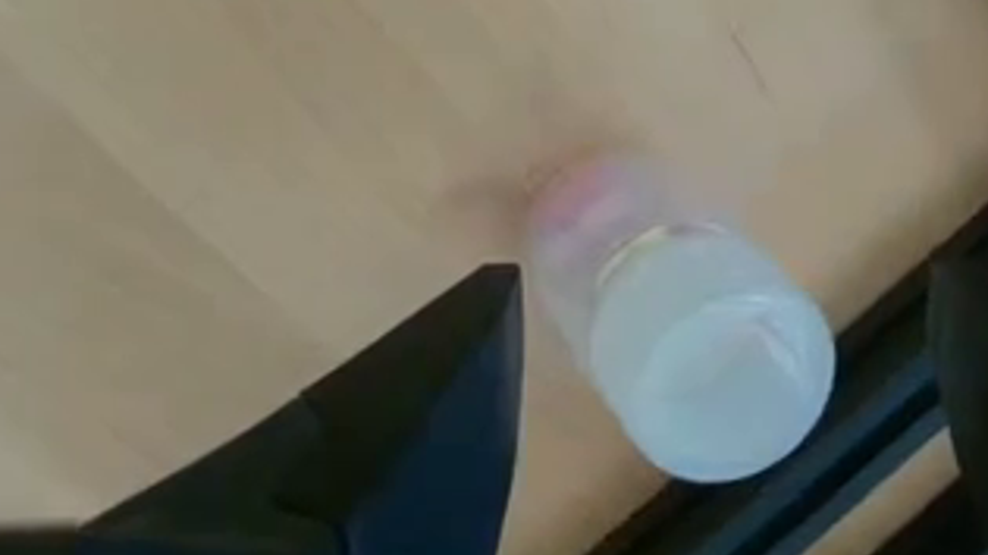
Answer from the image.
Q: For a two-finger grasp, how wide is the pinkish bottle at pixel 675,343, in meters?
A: Maybe 0.030 m.
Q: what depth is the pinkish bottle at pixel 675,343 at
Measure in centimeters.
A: Maybe 13.8 cm.
